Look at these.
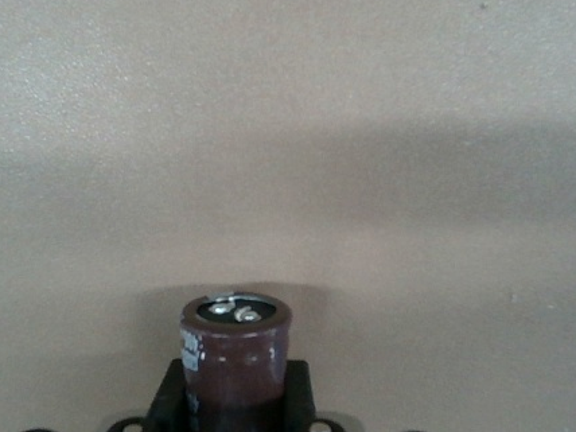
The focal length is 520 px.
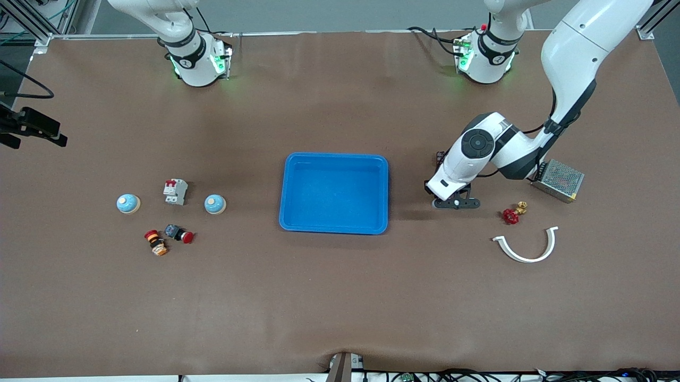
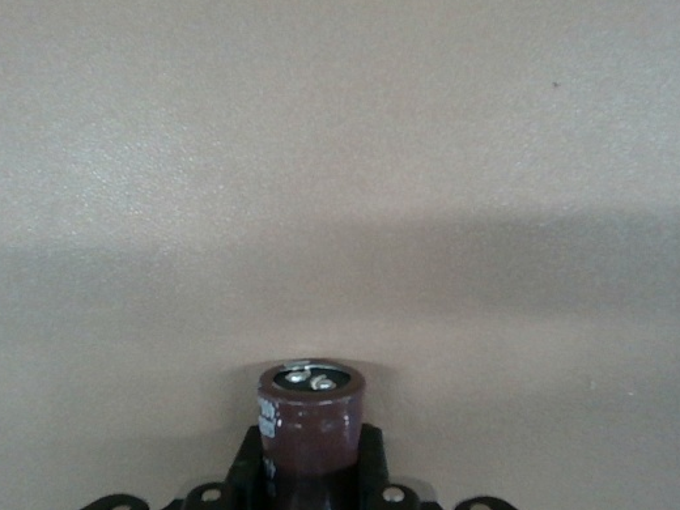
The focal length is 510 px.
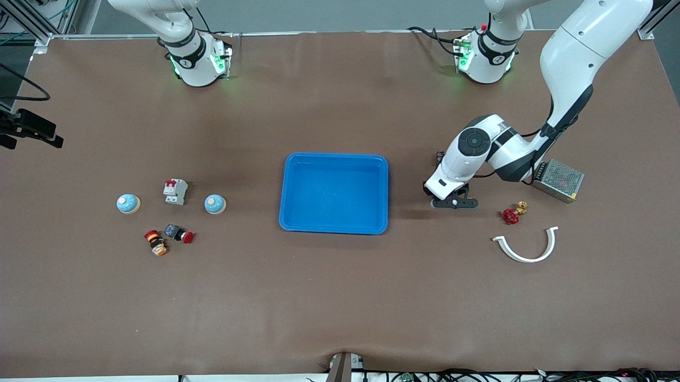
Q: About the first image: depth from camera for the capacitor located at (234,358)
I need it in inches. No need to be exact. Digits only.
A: 5
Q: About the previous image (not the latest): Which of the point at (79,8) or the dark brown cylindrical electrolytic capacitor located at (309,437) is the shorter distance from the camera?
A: dark brown cylindrical electrolytic capacitor located at (309,437)
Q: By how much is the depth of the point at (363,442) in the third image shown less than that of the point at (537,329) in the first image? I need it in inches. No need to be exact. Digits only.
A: 1
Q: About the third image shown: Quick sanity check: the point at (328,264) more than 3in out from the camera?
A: yes
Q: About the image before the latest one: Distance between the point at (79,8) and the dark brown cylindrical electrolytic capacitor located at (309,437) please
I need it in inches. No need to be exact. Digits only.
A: 5
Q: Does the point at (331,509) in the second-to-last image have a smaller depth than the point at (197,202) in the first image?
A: yes
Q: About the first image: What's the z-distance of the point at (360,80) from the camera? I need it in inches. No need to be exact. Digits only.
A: 6
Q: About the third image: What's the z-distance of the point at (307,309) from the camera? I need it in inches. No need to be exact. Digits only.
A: 6
